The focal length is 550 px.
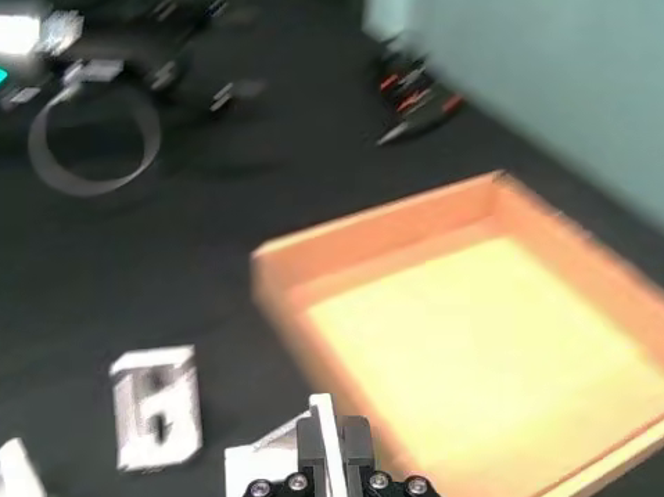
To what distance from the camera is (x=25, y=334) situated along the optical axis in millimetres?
320

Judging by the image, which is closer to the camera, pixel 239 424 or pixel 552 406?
pixel 239 424

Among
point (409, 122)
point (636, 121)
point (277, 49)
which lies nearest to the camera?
point (409, 122)

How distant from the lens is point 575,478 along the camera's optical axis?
9.61 inches

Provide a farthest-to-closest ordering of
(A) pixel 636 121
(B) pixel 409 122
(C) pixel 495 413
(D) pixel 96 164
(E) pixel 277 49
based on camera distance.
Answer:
(A) pixel 636 121 > (E) pixel 277 49 > (B) pixel 409 122 > (D) pixel 96 164 > (C) pixel 495 413

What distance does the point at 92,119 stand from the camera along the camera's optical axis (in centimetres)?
50.6

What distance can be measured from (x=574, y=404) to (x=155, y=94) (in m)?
0.328

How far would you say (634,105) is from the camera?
0.753 m

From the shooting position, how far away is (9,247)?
37.2cm

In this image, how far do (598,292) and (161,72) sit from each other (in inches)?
12.91

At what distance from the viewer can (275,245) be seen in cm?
34.1

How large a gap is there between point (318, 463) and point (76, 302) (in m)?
0.258

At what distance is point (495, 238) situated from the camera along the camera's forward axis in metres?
0.431

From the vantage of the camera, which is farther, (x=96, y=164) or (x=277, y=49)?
(x=277, y=49)

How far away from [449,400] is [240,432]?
4.69 inches

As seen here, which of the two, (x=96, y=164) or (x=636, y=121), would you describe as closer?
(x=96, y=164)

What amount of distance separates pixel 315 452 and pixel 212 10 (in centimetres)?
36.6

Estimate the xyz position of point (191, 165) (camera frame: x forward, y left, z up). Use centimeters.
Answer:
(46.6, 12.2, 7.2)

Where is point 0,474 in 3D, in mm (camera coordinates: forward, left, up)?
(228, 145, -99)

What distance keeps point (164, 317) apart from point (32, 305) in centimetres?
8.6

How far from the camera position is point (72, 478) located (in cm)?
26.0

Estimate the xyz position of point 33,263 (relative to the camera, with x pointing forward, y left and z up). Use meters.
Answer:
(0.363, 0.207, -0.011)

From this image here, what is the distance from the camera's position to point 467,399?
31.9 cm
